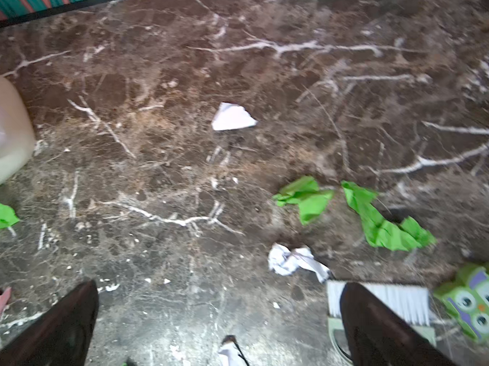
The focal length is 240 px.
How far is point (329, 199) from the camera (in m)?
0.315
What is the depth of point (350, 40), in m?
0.343
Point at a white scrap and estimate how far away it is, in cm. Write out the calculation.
Position in the image: (286, 261)
Edges: (268, 256), (327, 267)
Apparent size = sqrt((327 - 268)**2 + (267 - 256)**2) = 60 px
True size ~ 7.2 cm
Distance from the camera = focal length * true size / apparent size = 240 * 7.2 / 60 = 28.8 cm
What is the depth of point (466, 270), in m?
0.268
